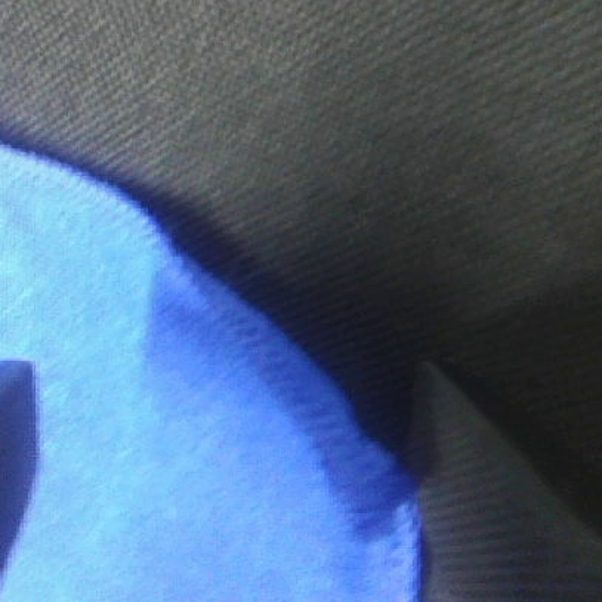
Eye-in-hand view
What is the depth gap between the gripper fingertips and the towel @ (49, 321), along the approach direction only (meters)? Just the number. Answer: 0.027
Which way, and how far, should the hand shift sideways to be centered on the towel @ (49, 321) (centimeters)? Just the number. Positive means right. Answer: -3.4
